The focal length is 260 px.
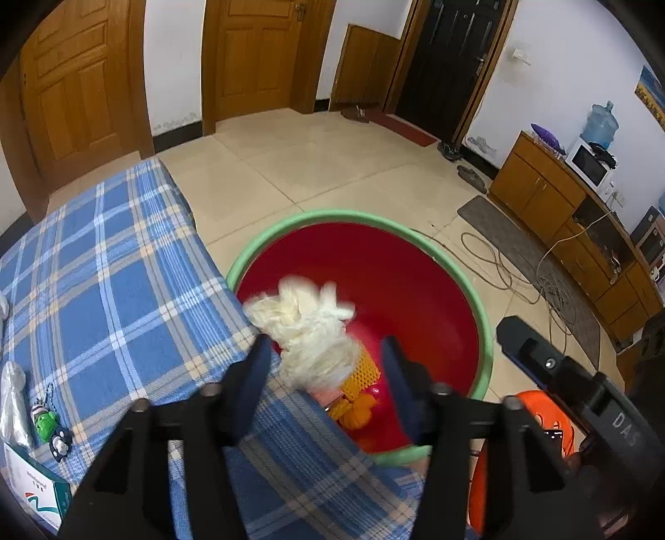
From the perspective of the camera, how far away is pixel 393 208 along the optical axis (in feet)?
3.992

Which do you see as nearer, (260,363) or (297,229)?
(260,363)

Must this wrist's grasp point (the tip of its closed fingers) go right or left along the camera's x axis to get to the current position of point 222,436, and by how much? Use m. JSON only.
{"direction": "left", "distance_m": 0.032}

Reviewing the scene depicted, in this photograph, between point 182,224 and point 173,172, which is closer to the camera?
point 182,224

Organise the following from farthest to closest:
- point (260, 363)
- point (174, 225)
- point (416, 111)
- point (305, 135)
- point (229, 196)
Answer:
1. point (416, 111)
2. point (305, 135)
3. point (229, 196)
4. point (174, 225)
5. point (260, 363)

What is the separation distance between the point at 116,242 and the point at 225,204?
3.065ft

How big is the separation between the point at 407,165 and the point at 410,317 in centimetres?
153.7

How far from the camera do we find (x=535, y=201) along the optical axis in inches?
48.43

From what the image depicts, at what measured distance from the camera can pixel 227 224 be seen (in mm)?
966

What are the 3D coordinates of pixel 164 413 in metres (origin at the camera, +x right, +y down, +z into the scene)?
(-0.057, 0.048, 0.065)

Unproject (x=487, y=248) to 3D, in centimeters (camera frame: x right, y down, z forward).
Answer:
(85.8, -14.4, 119.5)

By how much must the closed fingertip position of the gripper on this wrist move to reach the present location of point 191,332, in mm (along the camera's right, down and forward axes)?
(-92, 4, 19)

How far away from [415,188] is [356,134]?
71.8 centimetres

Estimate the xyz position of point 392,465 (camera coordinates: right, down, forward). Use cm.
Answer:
(4.2, 12.8, 13.2)

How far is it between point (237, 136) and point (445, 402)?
70.68 inches

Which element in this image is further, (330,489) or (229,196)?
(229,196)

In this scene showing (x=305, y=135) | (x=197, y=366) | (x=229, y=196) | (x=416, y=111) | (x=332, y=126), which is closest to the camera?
(x=197, y=366)

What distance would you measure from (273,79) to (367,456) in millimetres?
2287

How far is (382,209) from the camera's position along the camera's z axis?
1.196m

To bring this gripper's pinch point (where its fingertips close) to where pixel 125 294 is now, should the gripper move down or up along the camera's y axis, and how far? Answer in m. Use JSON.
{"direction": "up", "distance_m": 0.019}

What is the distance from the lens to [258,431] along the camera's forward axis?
0.122 meters

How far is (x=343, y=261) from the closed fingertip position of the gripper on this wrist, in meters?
0.189

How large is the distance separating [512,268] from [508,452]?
145.1cm

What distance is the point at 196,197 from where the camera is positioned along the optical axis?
1.032 metres

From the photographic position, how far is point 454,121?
1904mm

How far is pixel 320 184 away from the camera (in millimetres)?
1228

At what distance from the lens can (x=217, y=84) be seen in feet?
4.320
